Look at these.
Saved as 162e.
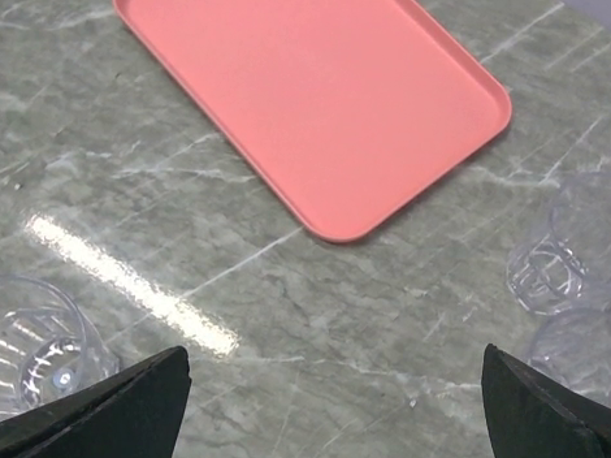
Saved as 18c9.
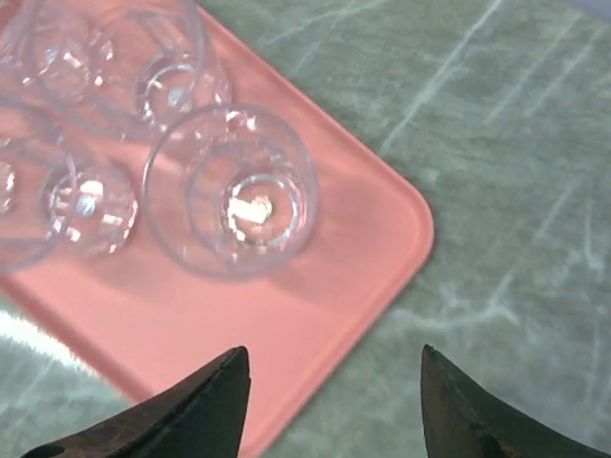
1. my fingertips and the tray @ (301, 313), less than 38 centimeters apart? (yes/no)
Yes
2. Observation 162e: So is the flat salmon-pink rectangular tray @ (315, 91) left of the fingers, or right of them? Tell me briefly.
I'm going with left.
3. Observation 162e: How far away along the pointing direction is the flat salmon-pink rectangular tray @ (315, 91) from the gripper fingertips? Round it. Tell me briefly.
About 33 centimeters.
